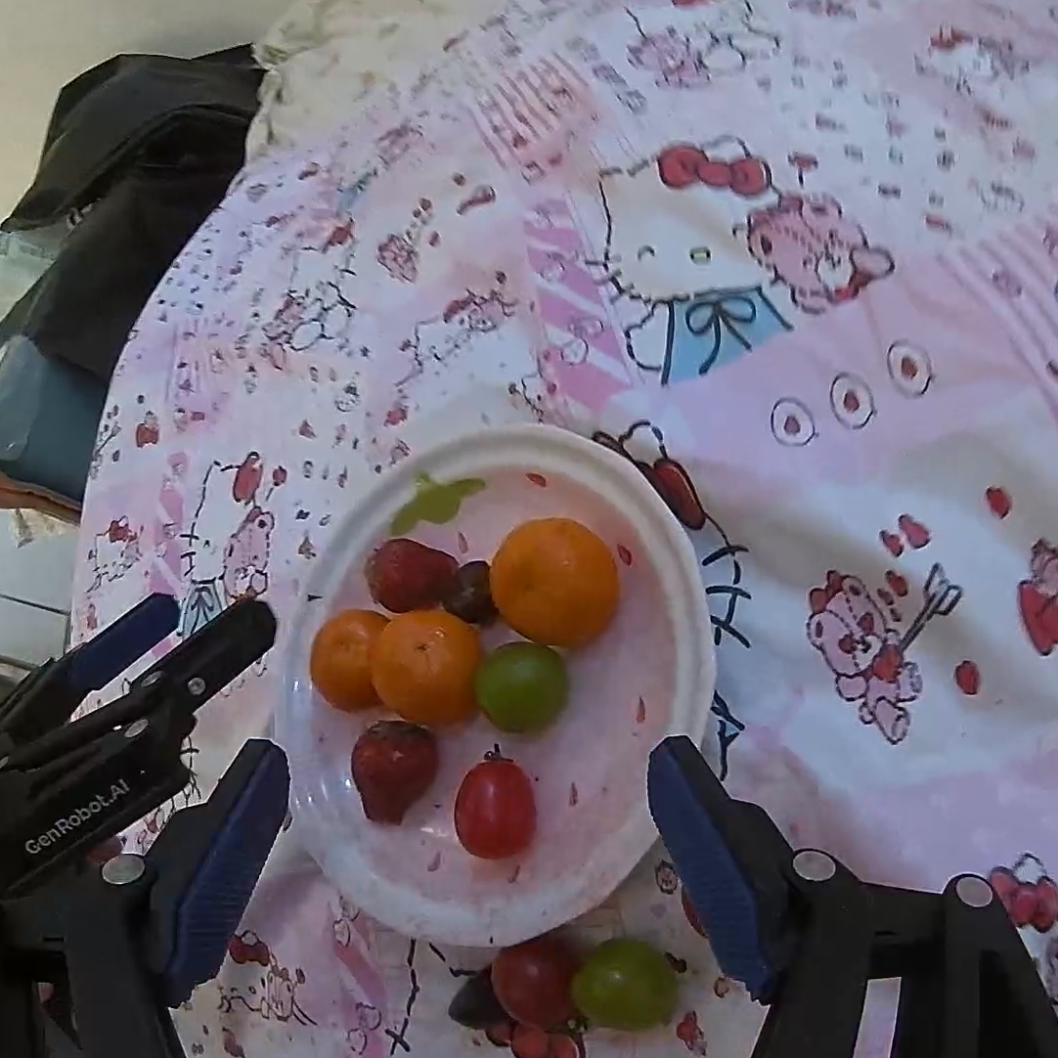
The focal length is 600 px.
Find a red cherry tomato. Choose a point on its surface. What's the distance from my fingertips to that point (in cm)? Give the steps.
Where the fingertips would meet: pixel (472, 756), depth ≈ 12.9 cm
Red cherry tomato: pixel (494, 807), depth ≈ 19.6 cm
Forward = object depth − fingertip depth = 19.6 − 12.9 = 6.7 cm
Right of the fingertips ≈ 0.8 cm
Down from the fingertips ≈ 3.7 cm
Distance = √(forward² + right² + down²) = √(6.7² + 0.8² + 3.7²) = 7.7 cm
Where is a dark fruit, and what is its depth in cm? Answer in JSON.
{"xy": [478, 1000], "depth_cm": 17.8}
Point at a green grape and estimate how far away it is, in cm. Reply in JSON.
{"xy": [624, 985], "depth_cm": 14.6}
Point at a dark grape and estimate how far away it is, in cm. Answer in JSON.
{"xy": [470, 593], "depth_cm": 23.5}
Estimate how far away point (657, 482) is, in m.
0.190
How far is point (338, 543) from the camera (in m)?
0.280
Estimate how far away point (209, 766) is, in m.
0.328
